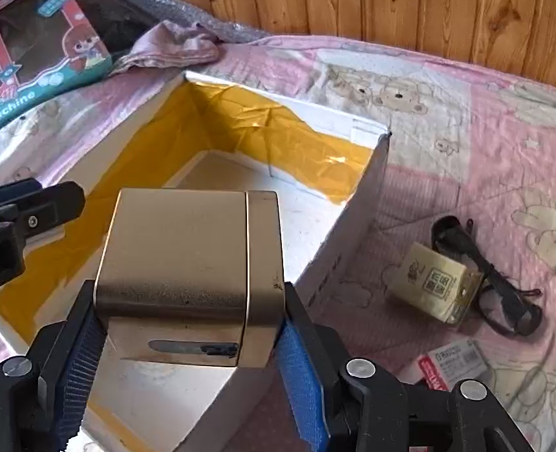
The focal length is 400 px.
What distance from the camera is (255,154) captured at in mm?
435

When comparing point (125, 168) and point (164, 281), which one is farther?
point (125, 168)

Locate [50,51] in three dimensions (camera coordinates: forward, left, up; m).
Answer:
(0.528, 0.362, 0.286)

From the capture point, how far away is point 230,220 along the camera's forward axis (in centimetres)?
11.5

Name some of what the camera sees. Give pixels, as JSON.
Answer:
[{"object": "pink quilt", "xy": [545, 160]}]

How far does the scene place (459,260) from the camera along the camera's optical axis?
0.363 meters

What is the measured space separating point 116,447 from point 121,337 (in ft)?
0.419

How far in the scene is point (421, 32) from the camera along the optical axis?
53.9 centimetres

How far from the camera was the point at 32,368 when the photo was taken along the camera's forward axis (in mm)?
67

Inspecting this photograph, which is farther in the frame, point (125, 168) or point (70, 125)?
point (70, 125)

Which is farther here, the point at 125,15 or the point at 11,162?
the point at 125,15

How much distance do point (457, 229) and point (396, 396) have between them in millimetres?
332

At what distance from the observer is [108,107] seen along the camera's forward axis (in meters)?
0.556

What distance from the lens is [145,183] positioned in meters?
0.405

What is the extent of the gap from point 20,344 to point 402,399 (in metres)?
0.262

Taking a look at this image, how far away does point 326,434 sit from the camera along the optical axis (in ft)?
0.232

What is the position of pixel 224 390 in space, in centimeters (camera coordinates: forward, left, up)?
(19.7, 2.4, -8.7)

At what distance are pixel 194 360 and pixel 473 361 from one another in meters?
0.267
